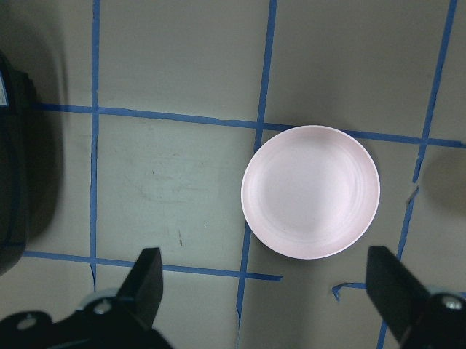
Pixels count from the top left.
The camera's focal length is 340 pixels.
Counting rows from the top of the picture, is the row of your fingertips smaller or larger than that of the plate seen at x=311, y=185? The row number is larger for the fingertips.
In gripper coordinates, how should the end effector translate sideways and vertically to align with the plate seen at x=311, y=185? Move 3.4in right and 2.0in down.
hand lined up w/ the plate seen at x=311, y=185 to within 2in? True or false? false
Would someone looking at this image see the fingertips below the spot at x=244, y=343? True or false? False.
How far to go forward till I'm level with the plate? About 13.5in, forward only.
